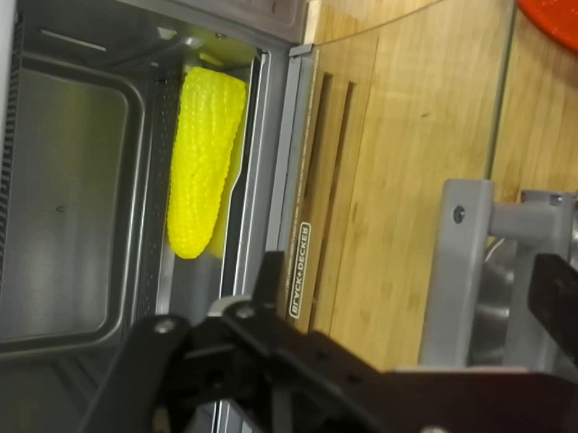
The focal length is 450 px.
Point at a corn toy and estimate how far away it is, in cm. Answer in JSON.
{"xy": [203, 168], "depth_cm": 36.1}
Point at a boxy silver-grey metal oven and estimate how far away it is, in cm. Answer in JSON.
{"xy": [63, 186], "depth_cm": 46.8}
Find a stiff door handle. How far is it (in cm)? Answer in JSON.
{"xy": [536, 241], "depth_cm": 18.7}
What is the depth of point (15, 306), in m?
0.44
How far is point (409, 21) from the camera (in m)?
0.32
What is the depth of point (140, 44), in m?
0.34
